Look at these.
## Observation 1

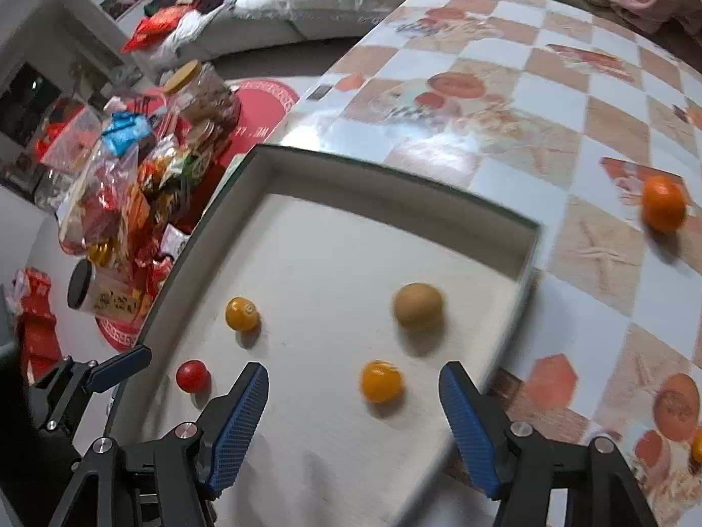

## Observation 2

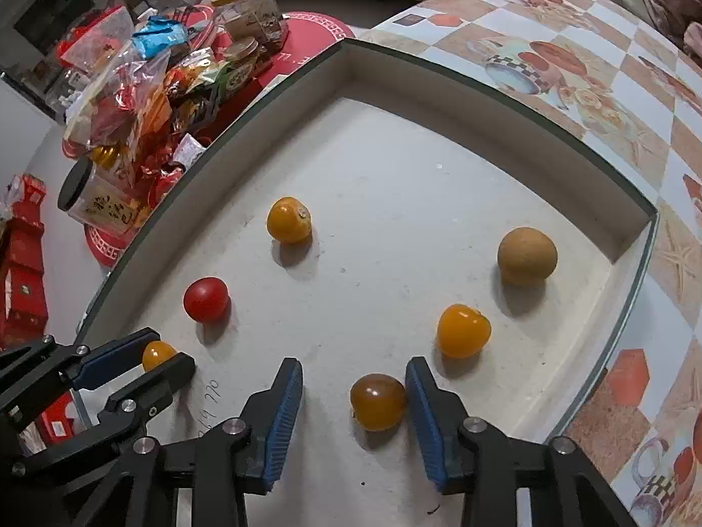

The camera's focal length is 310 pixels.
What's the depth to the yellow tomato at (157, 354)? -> 136 millimeters
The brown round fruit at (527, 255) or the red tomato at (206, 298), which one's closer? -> The brown round fruit
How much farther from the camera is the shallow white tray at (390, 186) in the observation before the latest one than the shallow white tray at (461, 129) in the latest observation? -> 27 millimeters
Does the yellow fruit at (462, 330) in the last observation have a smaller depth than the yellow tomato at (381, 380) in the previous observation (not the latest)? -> Yes
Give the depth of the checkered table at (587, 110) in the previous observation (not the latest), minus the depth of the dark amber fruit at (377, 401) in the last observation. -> 65 millimeters
